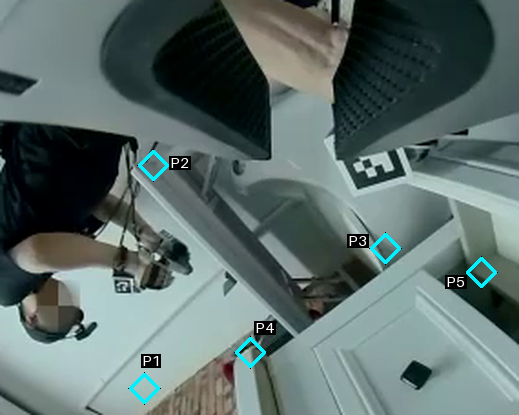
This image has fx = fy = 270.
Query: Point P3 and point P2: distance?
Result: Somewhere around 61.4 centimetres.
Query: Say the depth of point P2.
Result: Estimated at 64.6 centimetres.
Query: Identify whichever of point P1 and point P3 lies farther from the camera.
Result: Point P1 is more distant.
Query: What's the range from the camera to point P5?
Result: 35.1 centimetres.
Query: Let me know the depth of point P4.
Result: About 42.7 centimetres from the camera.
